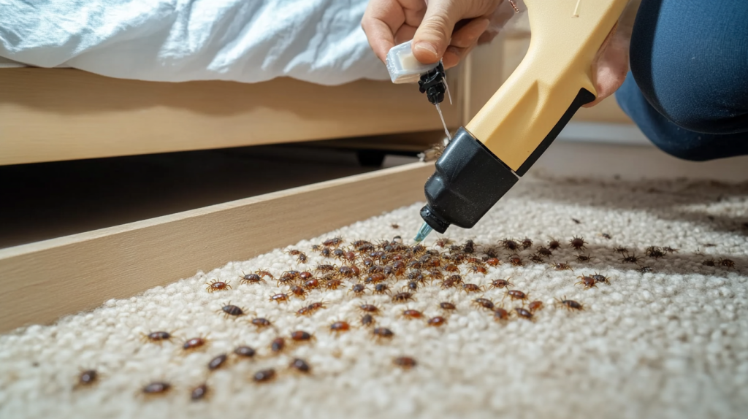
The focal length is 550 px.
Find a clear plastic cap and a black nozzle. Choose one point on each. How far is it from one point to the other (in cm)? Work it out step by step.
Clear plastic cap: at (405, 64), depth ~ 35.3 cm
Black nozzle: at (464, 184), depth ~ 33.8 cm
Offset across the image ~ 8.5 cm
Depth offset = 35.3 - 33.8 = 1.5 cm
Total distance = sqrt(offset across the image**2 + depth offset**2) = sqrt(8.5**2 + 1.5**2) = 8.6 cm
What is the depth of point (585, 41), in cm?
32.2
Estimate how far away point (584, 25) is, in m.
0.322
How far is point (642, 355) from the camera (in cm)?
26.8
